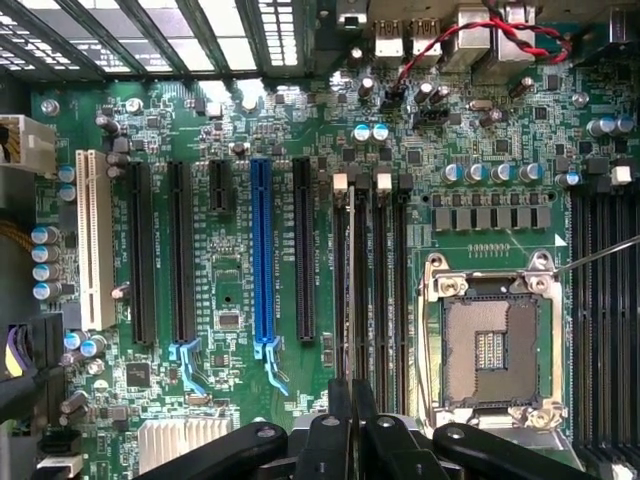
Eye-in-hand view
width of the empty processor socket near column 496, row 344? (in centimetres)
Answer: 4.8 centimetres
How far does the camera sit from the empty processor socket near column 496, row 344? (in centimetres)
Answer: 20.5 centimetres
